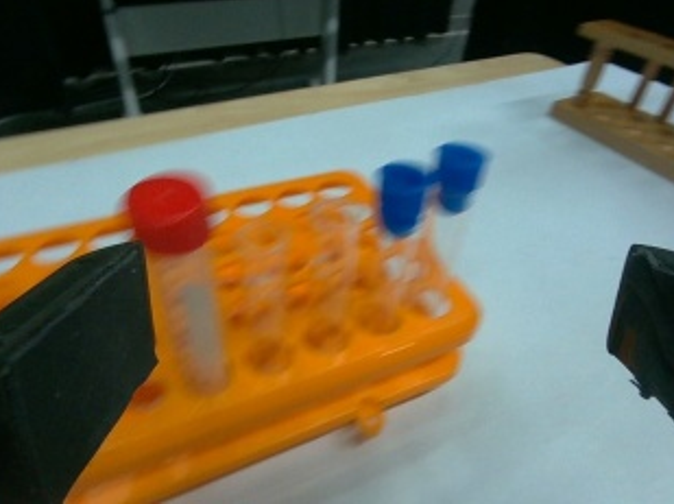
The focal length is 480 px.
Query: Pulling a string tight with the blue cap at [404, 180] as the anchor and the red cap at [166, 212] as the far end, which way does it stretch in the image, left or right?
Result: left
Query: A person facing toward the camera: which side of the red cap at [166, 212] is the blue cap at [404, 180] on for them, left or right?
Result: left
